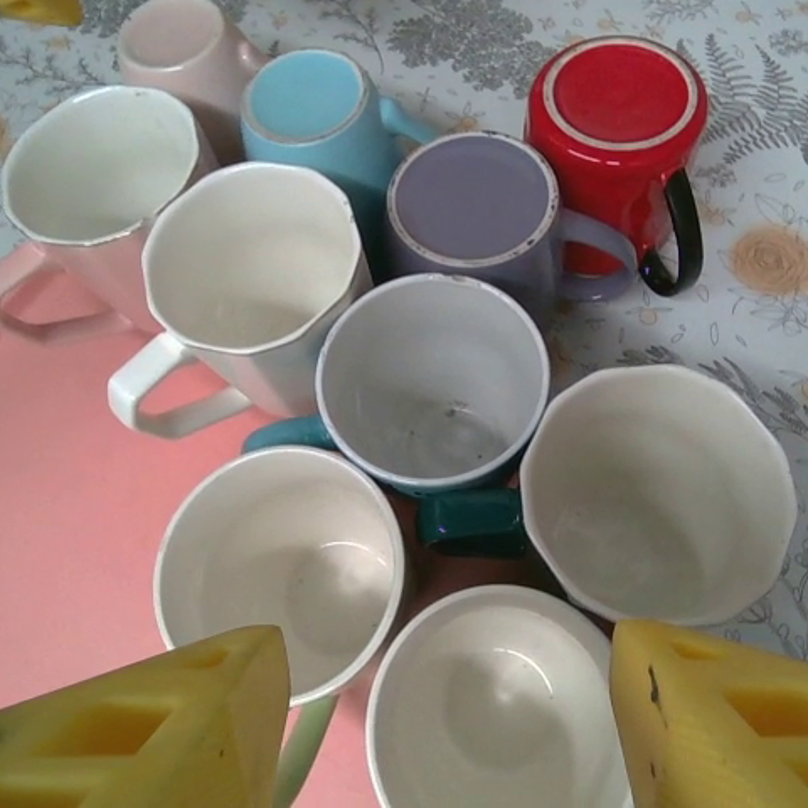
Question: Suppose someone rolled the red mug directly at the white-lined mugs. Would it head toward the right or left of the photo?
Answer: Left.

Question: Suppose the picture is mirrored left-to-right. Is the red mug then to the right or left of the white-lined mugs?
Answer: Left.

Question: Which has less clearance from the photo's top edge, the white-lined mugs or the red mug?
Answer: The red mug.

